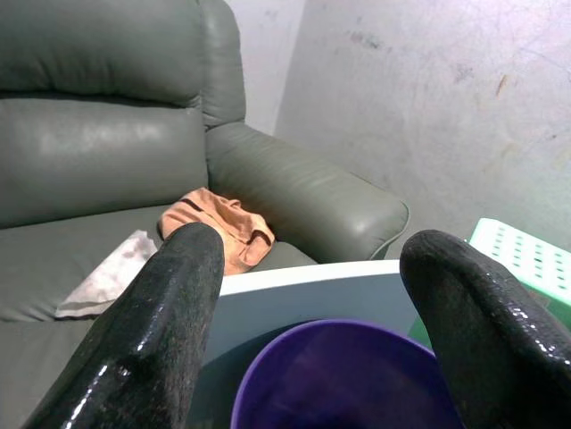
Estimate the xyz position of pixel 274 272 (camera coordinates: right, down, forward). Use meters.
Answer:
(-0.016, 0.066, 0.409)

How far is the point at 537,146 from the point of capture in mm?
892

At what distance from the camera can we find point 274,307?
40.3cm

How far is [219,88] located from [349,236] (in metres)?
0.562

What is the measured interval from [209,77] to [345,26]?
56.7cm

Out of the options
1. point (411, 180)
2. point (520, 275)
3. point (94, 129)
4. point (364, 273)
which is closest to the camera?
point (364, 273)

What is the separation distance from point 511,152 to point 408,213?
347 mm

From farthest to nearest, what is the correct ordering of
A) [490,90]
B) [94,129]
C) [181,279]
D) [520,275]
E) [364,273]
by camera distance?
[490,90] → [94,129] → [520,275] → [364,273] → [181,279]

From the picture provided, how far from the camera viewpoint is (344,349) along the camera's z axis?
1.488 feet

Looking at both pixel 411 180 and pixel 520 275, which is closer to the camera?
pixel 520 275

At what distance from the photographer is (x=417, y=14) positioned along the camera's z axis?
1068 mm

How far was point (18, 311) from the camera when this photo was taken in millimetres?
547

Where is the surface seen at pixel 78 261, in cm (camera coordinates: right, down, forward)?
(-38.7, 8.8, 66.4)

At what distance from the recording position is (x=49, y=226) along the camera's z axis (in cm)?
75.5

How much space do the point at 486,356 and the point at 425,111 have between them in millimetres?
1138

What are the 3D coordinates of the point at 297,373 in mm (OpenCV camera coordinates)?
(11, 196, 443)

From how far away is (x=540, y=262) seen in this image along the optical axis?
2.414 ft

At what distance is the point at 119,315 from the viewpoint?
0.200 ft

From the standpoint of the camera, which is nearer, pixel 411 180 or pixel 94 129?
pixel 94 129

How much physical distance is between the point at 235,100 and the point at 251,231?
1.490ft

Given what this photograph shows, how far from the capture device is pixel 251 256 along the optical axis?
2.537 feet

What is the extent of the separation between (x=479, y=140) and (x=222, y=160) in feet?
2.306
